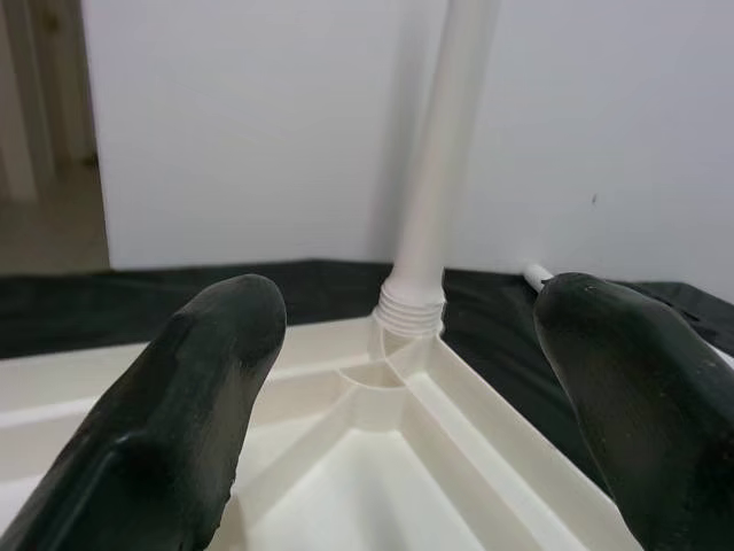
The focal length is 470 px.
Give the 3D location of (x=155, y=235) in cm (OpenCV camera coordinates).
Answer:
(-20.4, -3.7, 43.6)

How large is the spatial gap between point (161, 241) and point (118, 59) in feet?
0.52

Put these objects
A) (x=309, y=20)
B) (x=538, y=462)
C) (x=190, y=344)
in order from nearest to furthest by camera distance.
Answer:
(x=190, y=344)
(x=538, y=462)
(x=309, y=20)

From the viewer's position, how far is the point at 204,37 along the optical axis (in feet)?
1.24

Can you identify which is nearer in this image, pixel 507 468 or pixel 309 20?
pixel 507 468

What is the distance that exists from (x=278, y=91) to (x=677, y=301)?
21.98 inches

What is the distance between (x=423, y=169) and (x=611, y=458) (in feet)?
0.87

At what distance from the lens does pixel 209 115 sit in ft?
1.34

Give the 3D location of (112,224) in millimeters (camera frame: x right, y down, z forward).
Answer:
(-237, -46, 421)

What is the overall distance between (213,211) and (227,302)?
0.39 m

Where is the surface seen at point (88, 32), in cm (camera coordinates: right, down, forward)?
(-21.8, -18.6, 35.4)

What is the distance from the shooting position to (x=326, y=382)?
1.018ft

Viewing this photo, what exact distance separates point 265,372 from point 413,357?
26.0 cm

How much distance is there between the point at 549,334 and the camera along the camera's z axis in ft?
0.32

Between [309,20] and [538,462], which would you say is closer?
[538,462]

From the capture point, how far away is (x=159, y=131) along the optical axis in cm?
40.3

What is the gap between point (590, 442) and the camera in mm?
84

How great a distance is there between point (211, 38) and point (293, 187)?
0.469 ft

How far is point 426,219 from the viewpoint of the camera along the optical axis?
328mm

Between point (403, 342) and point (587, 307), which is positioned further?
point (403, 342)

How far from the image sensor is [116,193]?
0.41 meters

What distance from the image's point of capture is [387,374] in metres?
0.33

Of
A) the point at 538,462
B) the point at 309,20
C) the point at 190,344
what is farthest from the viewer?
the point at 309,20
